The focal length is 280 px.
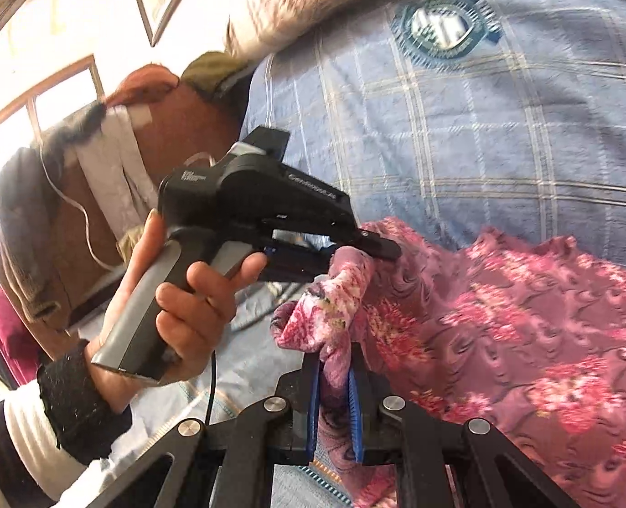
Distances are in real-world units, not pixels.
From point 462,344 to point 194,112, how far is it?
0.822 meters

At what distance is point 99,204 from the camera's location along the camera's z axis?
0.574 metres

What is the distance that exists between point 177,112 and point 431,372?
2.711ft

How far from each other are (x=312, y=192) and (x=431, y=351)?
0.469 ft

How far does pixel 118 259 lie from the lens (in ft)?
2.073

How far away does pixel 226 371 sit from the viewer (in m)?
0.334

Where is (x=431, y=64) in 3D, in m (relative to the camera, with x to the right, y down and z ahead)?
(0.149, -0.253, 0.283)

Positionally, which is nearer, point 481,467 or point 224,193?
point 481,467

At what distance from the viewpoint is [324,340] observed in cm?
10.7

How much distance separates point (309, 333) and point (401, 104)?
349mm

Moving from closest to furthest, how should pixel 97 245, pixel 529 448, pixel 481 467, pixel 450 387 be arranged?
pixel 481 467, pixel 529 448, pixel 450 387, pixel 97 245

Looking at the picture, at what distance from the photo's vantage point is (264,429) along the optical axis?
6.6 centimetres

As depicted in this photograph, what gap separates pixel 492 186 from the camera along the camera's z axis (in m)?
0.276

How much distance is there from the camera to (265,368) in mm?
309

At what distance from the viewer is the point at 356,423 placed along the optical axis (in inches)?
2.87

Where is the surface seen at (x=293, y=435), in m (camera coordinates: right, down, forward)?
(-0.006, 0.051, 0.068)

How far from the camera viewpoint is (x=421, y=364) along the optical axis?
0.588ft

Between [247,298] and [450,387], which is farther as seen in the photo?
[247,298]

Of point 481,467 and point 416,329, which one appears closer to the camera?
point 481,467

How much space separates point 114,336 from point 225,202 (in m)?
0.088

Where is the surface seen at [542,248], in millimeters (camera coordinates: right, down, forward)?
(258, -12, 240)

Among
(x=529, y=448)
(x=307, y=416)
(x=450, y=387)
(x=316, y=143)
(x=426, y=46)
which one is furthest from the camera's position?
(x=316, y=143)

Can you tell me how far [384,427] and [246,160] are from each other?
0.125 m
